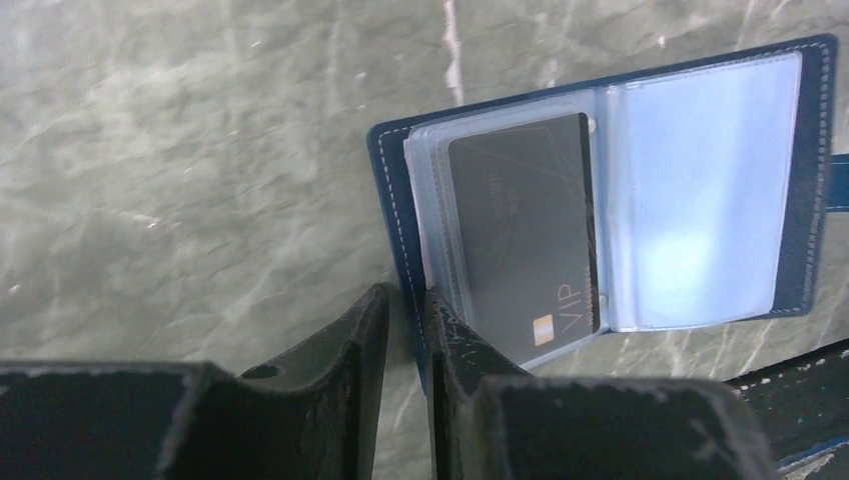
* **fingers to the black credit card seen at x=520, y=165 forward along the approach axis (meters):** 0.031
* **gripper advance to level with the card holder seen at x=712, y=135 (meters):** 0.043
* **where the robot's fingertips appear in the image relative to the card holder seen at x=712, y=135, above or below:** below
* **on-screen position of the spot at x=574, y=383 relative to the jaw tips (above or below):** below
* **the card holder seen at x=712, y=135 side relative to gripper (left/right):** right
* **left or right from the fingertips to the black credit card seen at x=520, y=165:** right
